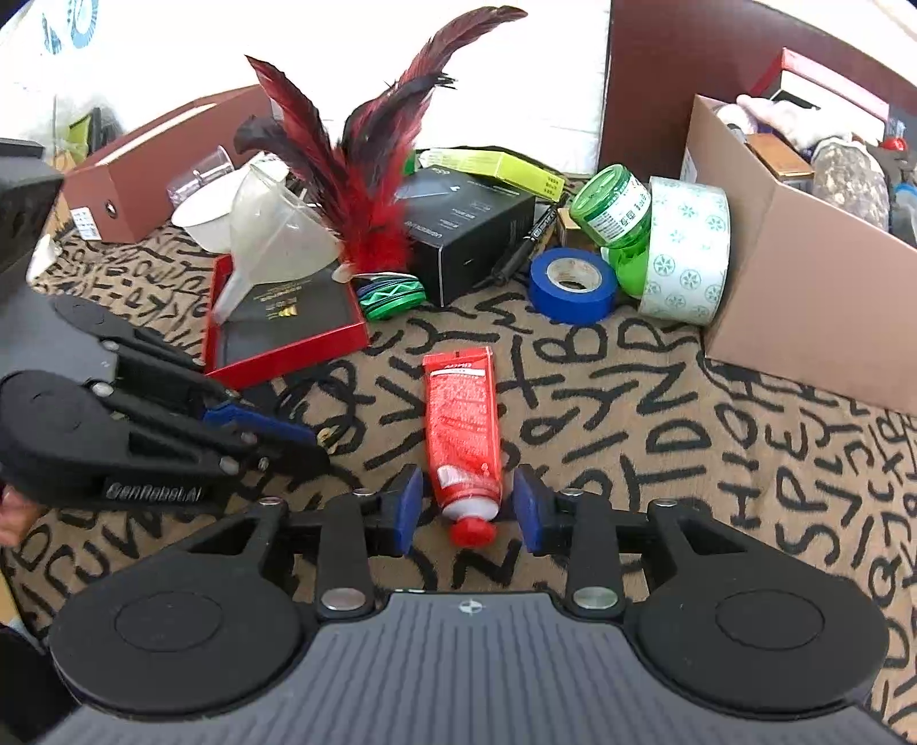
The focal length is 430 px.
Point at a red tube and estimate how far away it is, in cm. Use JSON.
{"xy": [464, 424], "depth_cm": 18.2}
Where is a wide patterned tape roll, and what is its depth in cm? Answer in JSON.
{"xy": [688, 252], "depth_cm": 20.2}
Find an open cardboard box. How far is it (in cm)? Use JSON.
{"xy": [803, 298], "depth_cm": 17.9}
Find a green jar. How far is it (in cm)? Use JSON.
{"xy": [613, 207], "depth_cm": 20.8}
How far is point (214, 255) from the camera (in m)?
0.33
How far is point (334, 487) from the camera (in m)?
0.18
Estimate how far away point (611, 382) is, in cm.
22.3
